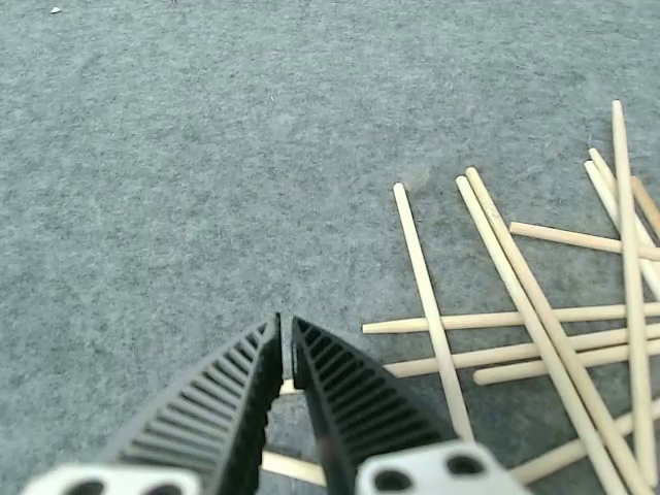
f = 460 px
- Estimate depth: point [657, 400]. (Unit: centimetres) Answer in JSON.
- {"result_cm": 15.3}
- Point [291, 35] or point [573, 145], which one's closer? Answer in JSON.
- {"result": "point [573, 145]"}
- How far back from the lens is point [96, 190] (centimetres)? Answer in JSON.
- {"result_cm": 23.6}
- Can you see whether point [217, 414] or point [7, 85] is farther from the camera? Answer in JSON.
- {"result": "point [7, 85]"}
